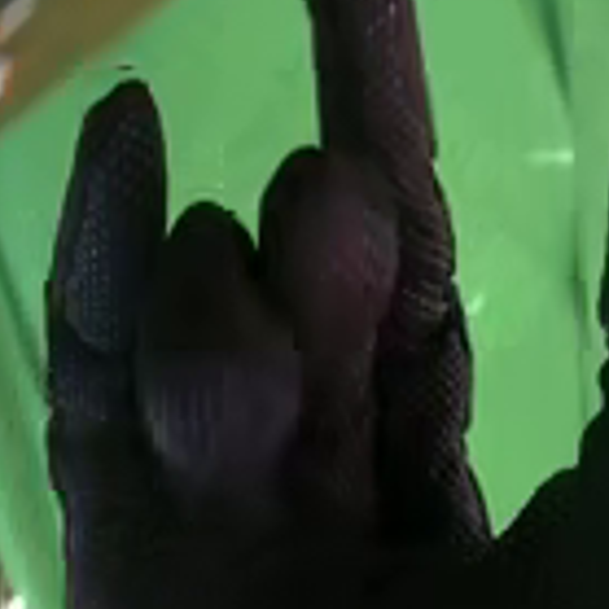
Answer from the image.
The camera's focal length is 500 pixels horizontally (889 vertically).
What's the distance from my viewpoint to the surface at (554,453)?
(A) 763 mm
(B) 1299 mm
(B) 1299 mm

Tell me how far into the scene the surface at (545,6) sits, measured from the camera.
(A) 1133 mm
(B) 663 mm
(A) 1133 mm

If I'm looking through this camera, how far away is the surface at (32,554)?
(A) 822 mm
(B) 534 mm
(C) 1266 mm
(C) 1266 mm

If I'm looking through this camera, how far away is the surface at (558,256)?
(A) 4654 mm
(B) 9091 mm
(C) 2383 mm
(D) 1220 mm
(D) 1220 mm

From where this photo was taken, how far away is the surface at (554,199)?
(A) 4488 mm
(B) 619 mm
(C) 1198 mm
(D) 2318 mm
(C) 1198 mm

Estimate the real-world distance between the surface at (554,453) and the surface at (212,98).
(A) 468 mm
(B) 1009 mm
(B) 1009 mm

